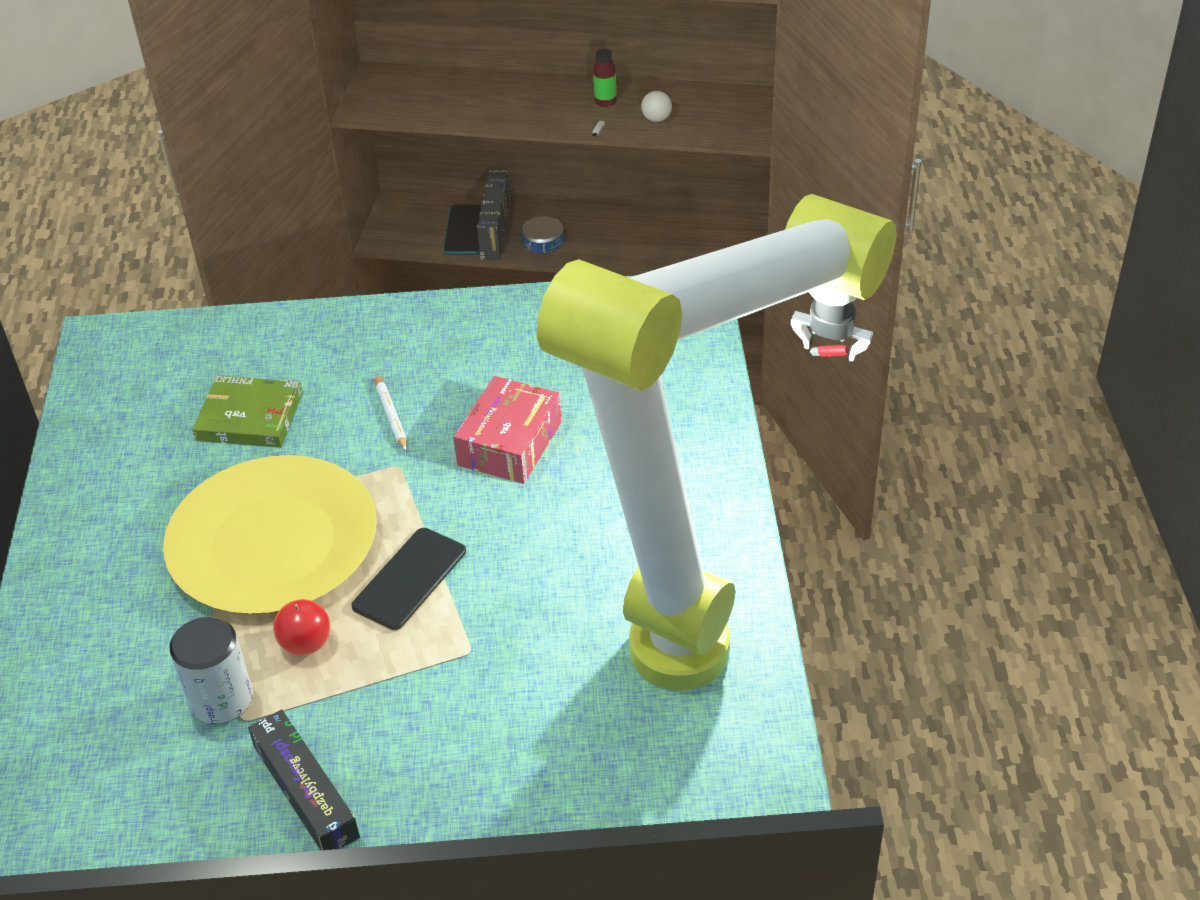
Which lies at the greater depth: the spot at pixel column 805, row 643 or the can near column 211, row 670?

The spot at pixel column 805, row 643.

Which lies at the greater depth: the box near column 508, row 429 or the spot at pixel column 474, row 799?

The box near column 508, row 429.

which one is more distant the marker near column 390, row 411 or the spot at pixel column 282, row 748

The marker near column 390, row 411.

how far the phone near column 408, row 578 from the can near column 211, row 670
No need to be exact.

29 cm.

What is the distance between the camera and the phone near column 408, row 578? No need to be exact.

207 cm.

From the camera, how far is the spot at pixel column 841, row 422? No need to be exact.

319 cm.

